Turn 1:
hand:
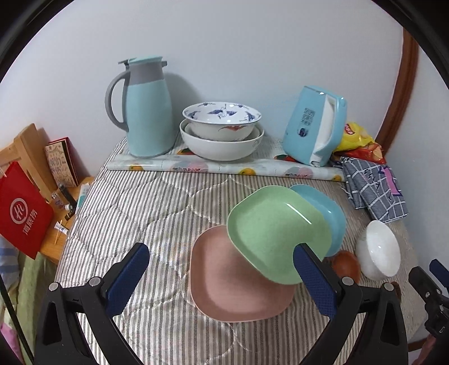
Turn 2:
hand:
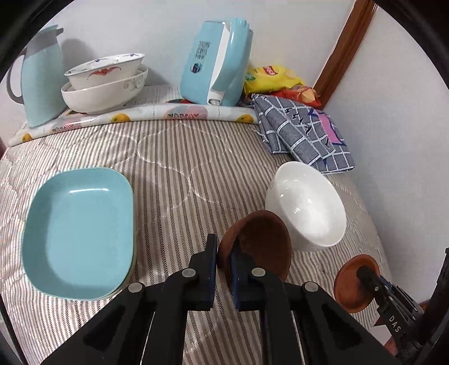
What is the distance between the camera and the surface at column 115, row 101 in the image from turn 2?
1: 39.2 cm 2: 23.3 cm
2
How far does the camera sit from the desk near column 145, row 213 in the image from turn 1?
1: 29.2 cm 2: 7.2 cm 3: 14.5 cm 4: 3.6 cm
1
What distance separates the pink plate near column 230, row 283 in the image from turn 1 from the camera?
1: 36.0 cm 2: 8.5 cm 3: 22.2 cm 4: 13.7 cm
3
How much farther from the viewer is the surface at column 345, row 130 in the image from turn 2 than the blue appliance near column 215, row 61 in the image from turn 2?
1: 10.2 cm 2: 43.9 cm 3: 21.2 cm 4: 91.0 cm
3
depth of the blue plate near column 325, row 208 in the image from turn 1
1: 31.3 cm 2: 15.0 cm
1
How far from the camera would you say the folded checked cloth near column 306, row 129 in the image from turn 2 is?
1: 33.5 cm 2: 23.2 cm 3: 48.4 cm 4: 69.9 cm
1
